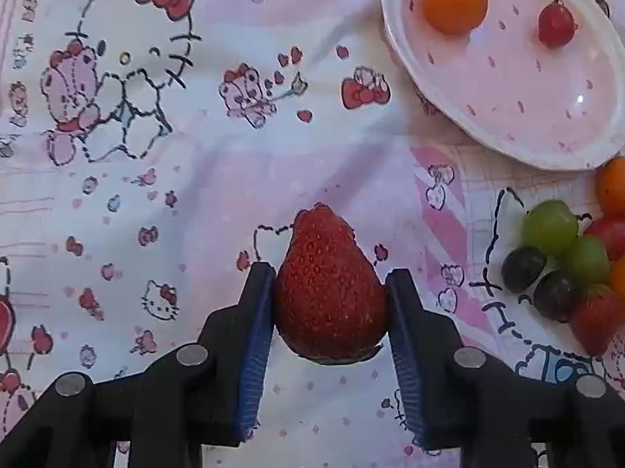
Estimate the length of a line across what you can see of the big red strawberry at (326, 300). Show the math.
Real size ≈ 4.1 cm
Endpoints: (291, 235), (359, 361)
Size in pixels = √((359 - 291)² + (361 - 235)²) = 143 px
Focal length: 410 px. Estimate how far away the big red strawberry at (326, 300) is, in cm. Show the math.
Depth = focal length × real size / size in pixels = 410 × 4.1 / 143 = 11.8 cm
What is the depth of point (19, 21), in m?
0.199
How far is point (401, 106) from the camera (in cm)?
22.4
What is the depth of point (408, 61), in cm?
21.9
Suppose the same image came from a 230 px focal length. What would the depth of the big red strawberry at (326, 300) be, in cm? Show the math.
Depth = focal length × real size / size in pixels = 230 × 4.1 / 143 = 6.6 cm
